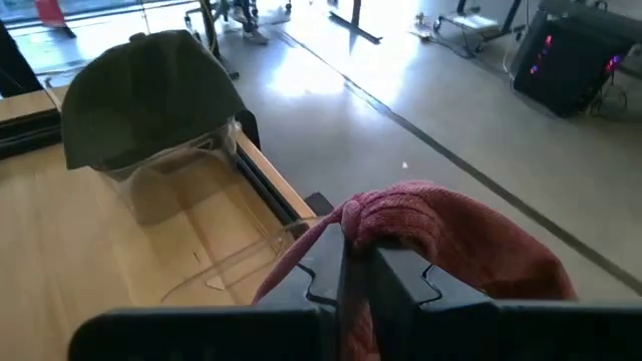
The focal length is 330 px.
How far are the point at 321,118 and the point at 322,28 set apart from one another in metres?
1.517

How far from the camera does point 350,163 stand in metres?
1.821

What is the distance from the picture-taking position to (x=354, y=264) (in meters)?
0.099

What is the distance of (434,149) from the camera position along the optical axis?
194.9 cm

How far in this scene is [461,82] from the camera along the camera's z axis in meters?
2.560

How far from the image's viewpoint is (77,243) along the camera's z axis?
38.8 cm

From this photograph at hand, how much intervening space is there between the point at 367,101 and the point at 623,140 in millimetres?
1695

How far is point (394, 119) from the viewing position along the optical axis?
215.0 centimetres

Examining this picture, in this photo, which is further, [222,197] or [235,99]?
[222,197]

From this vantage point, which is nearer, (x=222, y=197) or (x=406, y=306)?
(x=406, y=306)

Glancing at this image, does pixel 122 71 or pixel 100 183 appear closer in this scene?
pixel 122 71

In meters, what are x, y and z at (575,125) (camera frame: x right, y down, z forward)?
(1.688, -0.399, 2.216)

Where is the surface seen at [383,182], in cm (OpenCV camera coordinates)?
(28.9, -1.0, 173.1)

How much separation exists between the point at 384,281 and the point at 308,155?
5.860ft

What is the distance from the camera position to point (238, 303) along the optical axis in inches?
13.71

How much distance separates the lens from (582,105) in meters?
2.298

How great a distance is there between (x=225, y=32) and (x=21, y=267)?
3.057 metres

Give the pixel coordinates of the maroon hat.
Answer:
(373, 216)
